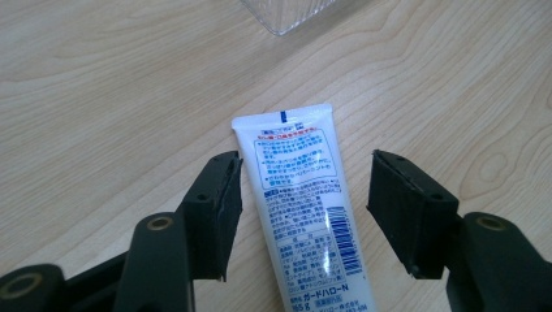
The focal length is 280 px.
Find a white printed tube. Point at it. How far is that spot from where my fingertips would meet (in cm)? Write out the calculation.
Where the fingertips would meet: at (300, 174), depth ≈ 11.4 cm
White printed tube: at (288, 139), depth ≈ 16.8 cm
Forward = object depth − fingertip depth = 16.8 − 11.4 = 5.4 cm
Right of the fingertips ≈ -0.2 cm
Down from the fingertips ≈ -1.7 cm
Total distance = √(forward² + right² + down²) = √(5.4² + (-0.2)² + (-1.7)²) = 5.7 cm
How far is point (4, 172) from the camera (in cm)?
16.1
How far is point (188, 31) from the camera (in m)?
0.194
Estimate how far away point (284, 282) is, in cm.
13.2
